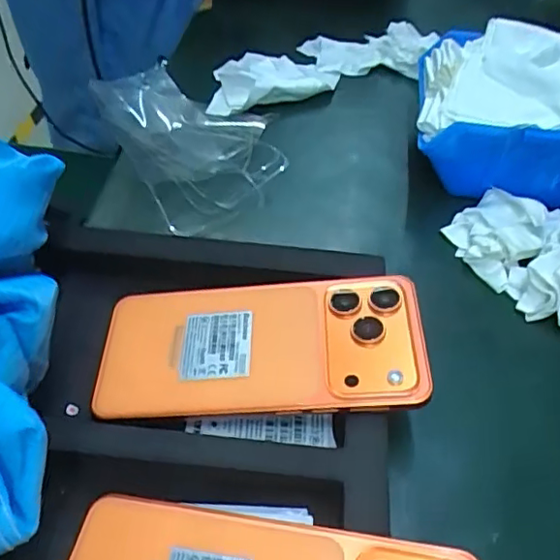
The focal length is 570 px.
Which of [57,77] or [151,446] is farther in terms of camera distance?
[57,77]

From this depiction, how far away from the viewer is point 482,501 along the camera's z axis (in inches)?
10.90

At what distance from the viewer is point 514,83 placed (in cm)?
38.2

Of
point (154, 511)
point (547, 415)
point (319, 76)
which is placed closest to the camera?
point (154, 511)

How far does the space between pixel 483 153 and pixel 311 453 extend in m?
0.226

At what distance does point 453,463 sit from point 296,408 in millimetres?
90

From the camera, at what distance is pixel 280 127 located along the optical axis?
0.446 metres

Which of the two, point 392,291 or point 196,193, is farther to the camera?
point 196,193

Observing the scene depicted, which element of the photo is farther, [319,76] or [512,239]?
[319,76]

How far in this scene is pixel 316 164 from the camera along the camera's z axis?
42.9 cm

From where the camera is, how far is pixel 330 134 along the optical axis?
0.432 m

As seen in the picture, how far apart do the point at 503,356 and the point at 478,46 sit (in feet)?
0.733

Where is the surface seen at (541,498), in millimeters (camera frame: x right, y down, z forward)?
(124, 103, 272)

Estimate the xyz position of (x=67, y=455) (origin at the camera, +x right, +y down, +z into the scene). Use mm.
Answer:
(-96, 79, 259)

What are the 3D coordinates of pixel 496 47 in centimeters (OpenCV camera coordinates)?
(15.1, -16.2, 40.1)

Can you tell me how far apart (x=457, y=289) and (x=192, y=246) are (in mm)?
167

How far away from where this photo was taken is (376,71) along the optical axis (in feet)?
1.592

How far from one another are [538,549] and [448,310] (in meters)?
0.137

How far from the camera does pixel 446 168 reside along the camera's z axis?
0.388 meters

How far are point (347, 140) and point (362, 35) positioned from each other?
0.124 m

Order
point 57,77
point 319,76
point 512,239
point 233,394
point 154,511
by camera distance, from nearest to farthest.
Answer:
point 154,511, point 233,394, point 512,239, point 319,76, point 57,77

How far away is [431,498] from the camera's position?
0.285 m

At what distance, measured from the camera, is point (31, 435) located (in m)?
0.211
